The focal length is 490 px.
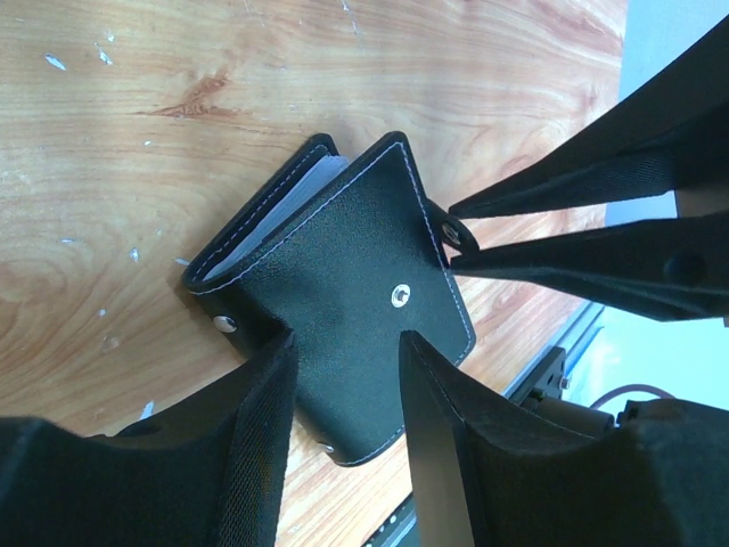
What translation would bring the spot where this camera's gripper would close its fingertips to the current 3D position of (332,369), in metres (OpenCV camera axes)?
(-0.005, 0.012, 0.014)

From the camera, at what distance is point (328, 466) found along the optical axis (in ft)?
0.667

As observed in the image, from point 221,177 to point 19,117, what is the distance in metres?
0.052

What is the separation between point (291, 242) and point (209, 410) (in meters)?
0.063

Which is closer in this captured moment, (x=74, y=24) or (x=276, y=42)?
(x=74, y=24)

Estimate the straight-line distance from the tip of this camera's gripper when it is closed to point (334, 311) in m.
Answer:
0.011

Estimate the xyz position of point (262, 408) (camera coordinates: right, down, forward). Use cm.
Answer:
(-2.0, 2.7, 9.7)

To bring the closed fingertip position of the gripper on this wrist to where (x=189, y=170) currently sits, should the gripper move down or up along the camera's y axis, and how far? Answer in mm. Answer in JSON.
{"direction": "up", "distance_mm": 48}

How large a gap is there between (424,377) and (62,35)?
0.348 feet

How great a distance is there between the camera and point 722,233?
0.109m

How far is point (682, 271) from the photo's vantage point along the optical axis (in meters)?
0.120

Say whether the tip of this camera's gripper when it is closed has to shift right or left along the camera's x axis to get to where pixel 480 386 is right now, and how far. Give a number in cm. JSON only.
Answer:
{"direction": "right", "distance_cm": 2.9}

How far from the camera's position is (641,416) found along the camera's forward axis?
1.109 feet

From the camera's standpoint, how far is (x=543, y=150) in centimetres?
35.7

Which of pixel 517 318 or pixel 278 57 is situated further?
pixel 517 318

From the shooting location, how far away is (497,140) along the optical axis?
289mm

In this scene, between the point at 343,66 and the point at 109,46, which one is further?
the point at 343,66

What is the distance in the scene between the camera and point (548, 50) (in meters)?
0.335

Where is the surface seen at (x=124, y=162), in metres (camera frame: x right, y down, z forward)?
(-0.058, -0.027, 0.117)

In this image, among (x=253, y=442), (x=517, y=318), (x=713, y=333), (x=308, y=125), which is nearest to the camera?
(x=253, y=442)

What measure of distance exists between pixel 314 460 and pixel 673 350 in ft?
1.913

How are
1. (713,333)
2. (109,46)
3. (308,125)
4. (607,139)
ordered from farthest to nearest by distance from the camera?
1. (713,333)
2. (308,125)
3. (607,139)
4. (109,46)

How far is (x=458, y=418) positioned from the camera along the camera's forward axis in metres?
0.082

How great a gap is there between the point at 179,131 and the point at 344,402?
0.102 metres

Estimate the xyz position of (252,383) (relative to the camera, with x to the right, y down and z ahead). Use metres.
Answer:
(-0.023, 0.022, 0.098)

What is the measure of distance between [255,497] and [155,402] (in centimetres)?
5.7

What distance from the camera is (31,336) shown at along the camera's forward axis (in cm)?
10.5
